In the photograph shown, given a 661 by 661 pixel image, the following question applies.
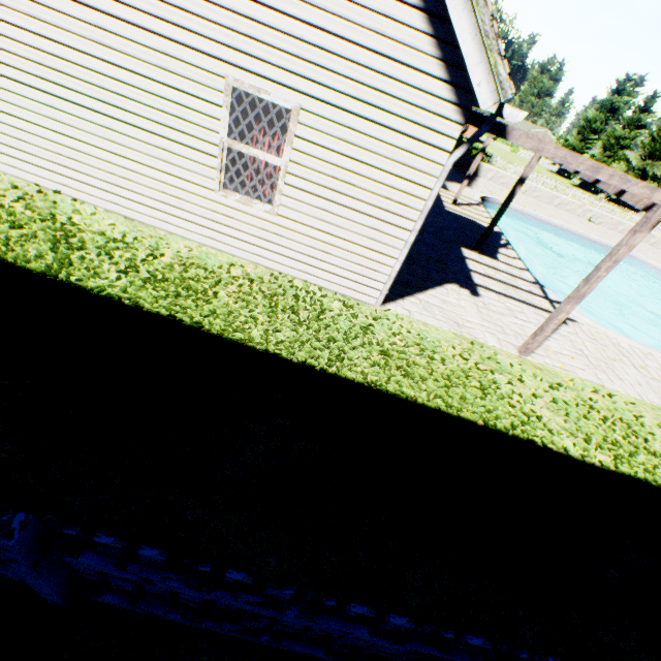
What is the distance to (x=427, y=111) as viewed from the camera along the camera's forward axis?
13.9 feet

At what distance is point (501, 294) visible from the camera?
8.42 m

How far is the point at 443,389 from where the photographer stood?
4.80 meters

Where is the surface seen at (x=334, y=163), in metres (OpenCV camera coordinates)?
(0.05, -2.40, 4.76)

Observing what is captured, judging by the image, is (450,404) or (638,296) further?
(638,296)

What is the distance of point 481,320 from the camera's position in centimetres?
704

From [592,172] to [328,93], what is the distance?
3724mm

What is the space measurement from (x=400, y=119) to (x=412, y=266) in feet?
13.2

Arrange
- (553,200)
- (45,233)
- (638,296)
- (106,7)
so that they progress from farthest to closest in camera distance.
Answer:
1. (553,200)
2. (638,296)
3. (45,233)
4. (106,7)

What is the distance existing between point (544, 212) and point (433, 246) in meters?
15.4

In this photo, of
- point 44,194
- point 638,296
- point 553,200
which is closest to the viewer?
point 44,194

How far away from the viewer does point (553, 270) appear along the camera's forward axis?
20.3m

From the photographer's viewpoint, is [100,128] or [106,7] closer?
[106,7]

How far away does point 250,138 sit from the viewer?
5.02 m

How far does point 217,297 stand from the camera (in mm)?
4906

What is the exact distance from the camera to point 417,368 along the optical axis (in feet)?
16.7

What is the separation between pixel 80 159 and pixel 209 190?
212 centimetres

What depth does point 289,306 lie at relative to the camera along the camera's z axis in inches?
208

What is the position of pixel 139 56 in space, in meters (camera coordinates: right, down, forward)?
(-2.49, -3.58, 4.32)

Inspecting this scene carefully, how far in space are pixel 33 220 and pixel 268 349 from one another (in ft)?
13.5

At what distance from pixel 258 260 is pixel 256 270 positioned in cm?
20

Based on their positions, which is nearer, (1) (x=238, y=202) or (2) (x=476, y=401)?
(2) (x=476, y=401)

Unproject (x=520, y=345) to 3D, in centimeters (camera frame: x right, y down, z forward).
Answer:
(387, 31, 675)
